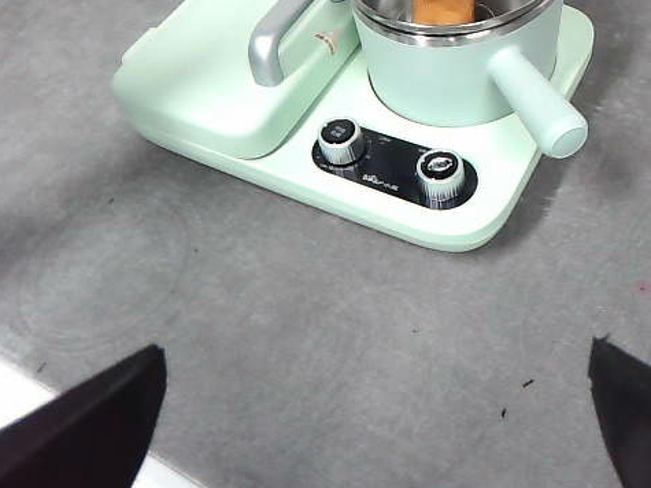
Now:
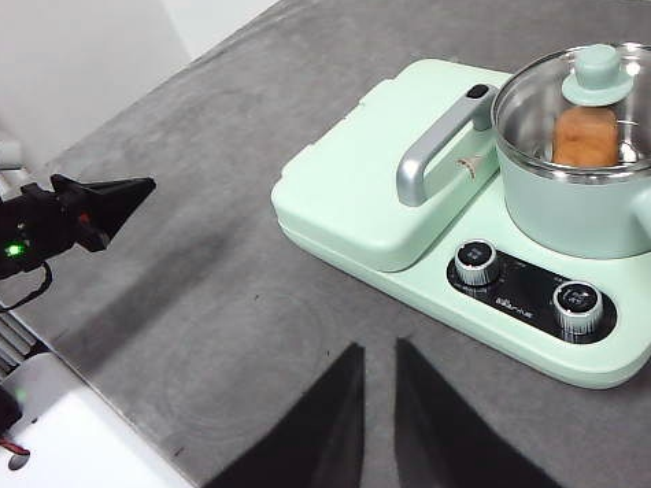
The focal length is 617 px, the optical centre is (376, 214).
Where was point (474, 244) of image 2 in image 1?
[338, 122]
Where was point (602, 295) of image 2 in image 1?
[463, 160]
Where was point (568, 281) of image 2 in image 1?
[430, 151]
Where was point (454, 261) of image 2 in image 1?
[318, 141]
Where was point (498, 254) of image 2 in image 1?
[362, 130]
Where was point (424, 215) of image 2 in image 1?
[283, 96]
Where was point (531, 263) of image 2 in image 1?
[395, 137]
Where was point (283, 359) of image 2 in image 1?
[147, 262]
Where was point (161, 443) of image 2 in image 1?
[20, 362]
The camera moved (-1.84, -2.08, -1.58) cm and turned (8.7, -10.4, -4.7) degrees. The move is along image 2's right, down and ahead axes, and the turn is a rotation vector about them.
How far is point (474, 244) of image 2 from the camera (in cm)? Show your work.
Match in image 1: (338, 122)
Lens distortion: small
Corrected for the turn = (338, 122) rotated by (-8.7, 10.4, 4.7) degrees = (454, 218)
Parallax in y = 218 - 244 = -26 px
Pixels from centre = 218 - 214 = 4 px
Depth = (focal length * move down - pixels from centre * move ahead) / parallax = (617 * (-2.08) - 4 * (-1.58)) / (-26) = (-1283.36 - (-6.32)) / (-26) = -1277.04 / (-26) = 49.1 cm
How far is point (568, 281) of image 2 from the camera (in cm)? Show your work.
Match in image 1: (430, 151)
Lens distortion: small
Corrected for the turn = (430, 151) rotated by (-8.7, 10.4, 4.7) degrees = (547, 254)
Parallax in y = 254 - 281 = -27 px
Pixels from centre = 254 - 214 = 40 px
Depth = (focal length * move down - pixels from centre * move ahead) / parallax = (617 * (-2.08) - 40 * (-1.58)) / (-27) = (-1283.36 - (-63.2)) / (-27) = -1220.16 / (-27) = 45.2 cm
